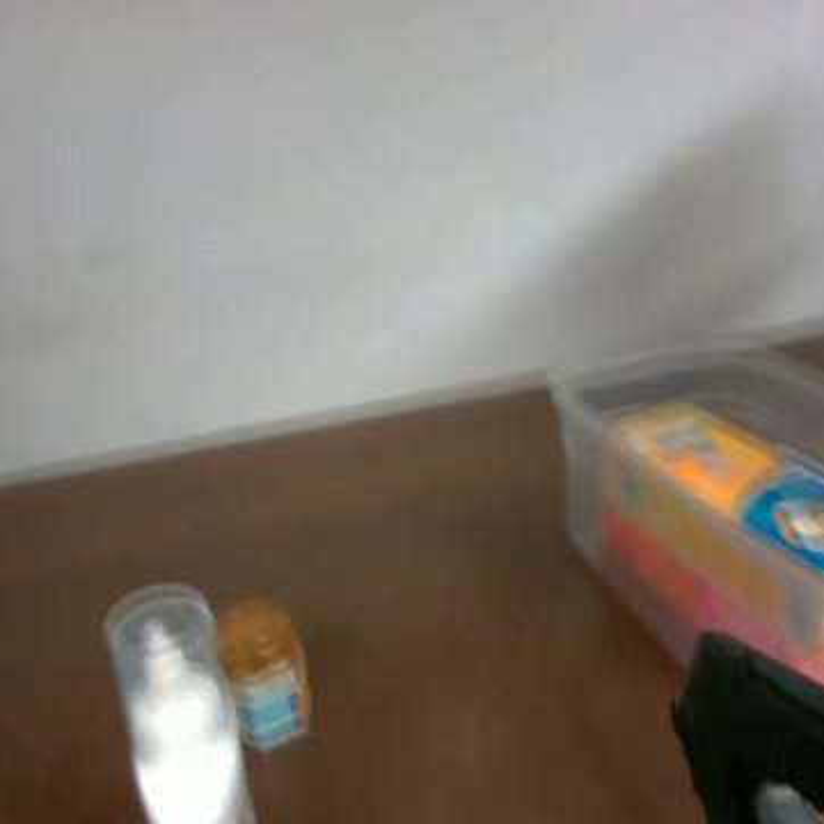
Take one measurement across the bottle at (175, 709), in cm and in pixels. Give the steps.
Actual size ≈ 2.8 cm
Endpoints: (126, 720), (229, 699)
Apparent size = sqrt((229 - 126)^2 + (720 - 699)^2) = 105 px
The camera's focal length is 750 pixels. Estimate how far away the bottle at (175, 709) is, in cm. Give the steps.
Distance = focal length * actual size / apparent size = 750 * 2.8 / 105 = 20.0 cm
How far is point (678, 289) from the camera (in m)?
0.688
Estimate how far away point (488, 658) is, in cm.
37.6
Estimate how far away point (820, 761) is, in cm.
7.0
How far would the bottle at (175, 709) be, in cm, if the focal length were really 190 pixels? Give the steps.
Distance = focal length * actual size / apparent size = 190 * 2.8 / 105 = 5.1 cm
